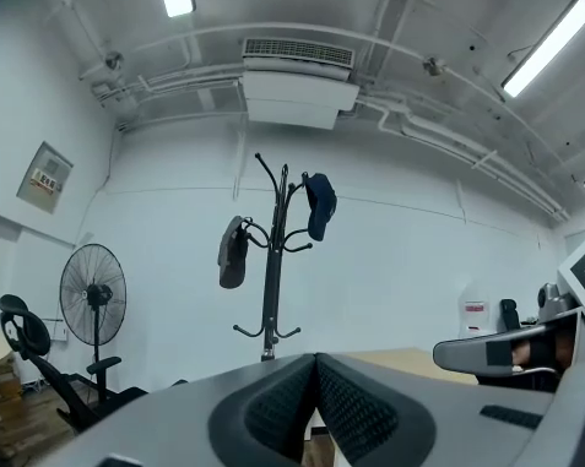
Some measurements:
### I need the actual distance from the dark blue cap @ column 318, row 204 to the coat stand @ column 275, row 260, not the on-screen one. Roughly is fine.
About 1 ft

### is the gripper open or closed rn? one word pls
Closed

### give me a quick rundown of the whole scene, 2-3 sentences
The view looks up into a white-walled room with exposed pipes, ceiling lights and an air conditioning unit up high. A black coat stand with a dark blue cap and a grey cap is in the middle, with a large black fan and an office chair on the left. The gripper's dark fingers fill the bottom of the view, with a light wood tabletop behind them.

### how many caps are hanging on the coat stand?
There are two caps on the coat stand.

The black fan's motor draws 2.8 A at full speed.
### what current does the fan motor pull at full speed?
The fan motor draws 2.8 A at full speed.

